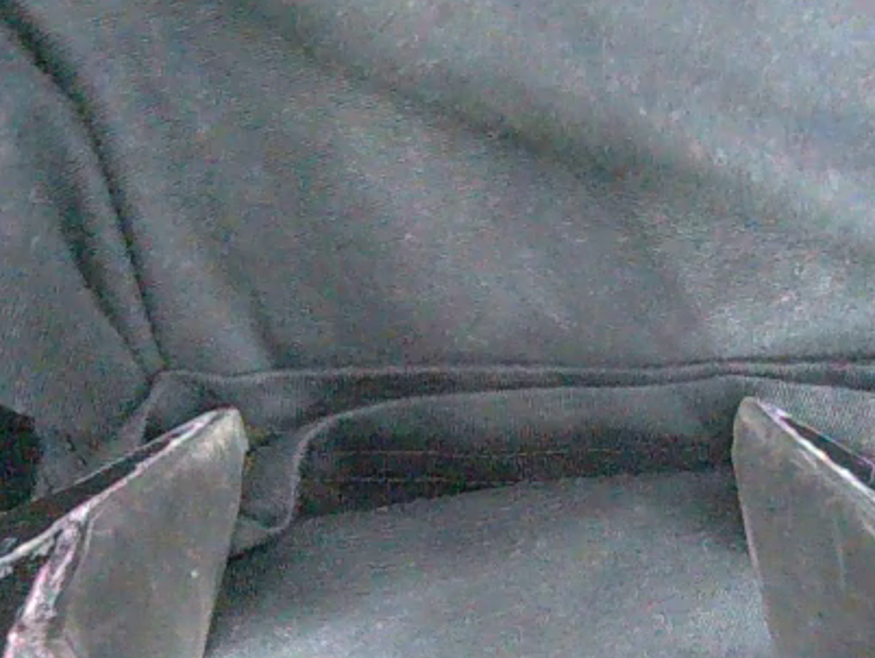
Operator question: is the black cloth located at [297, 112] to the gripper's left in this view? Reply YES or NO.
YES.
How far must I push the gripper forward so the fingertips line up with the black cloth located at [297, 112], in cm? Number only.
2.2
